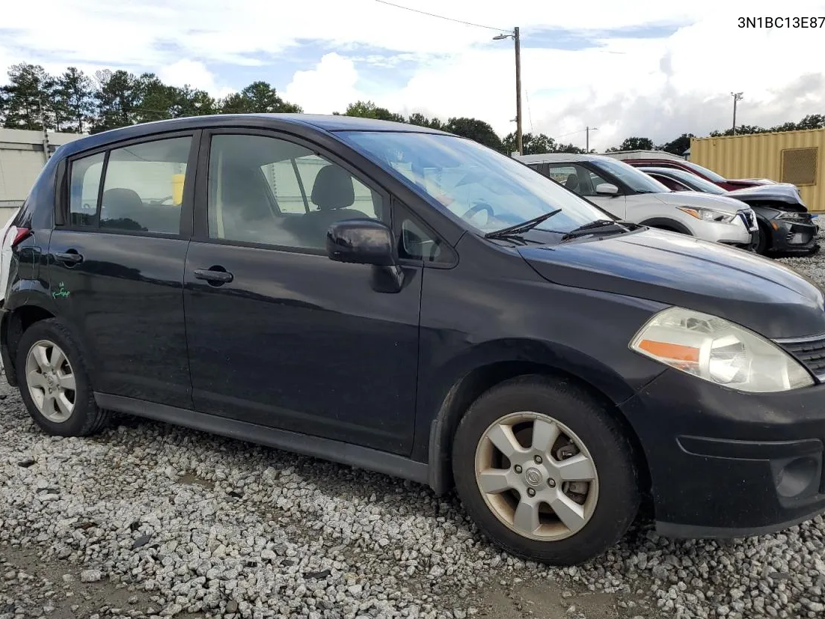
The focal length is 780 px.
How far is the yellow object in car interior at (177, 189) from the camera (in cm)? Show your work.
Opposite edges: (179, 173), (175, 204)
Real size ~ 15.5 cm
Size in the image = sqrt((179 - 175)**2 + (204 - 173)**2) = 31 px
Distance from the camera = focal length * real size / size in the image = 780 * 15.5 / 31 = 390.0 cm
